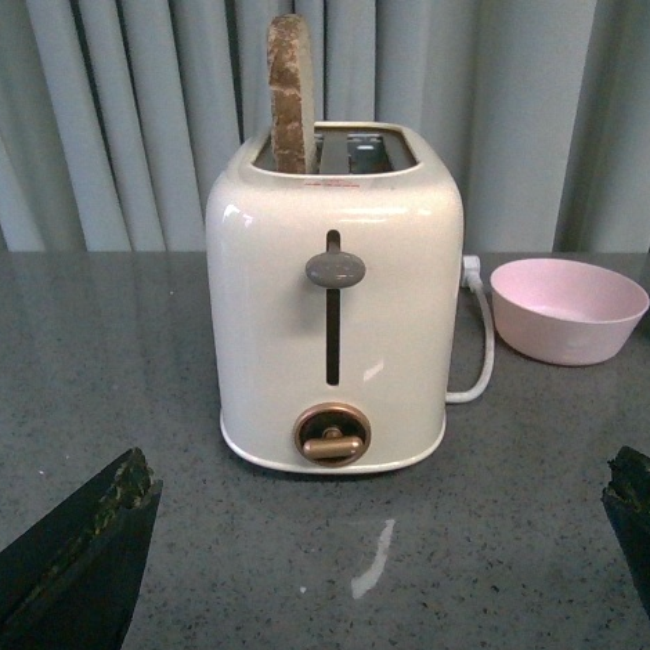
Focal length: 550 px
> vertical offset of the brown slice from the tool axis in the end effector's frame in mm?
52 mm up
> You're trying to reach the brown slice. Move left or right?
Left
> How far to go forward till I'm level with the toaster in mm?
124 mm
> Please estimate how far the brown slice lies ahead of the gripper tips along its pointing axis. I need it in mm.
233 mm
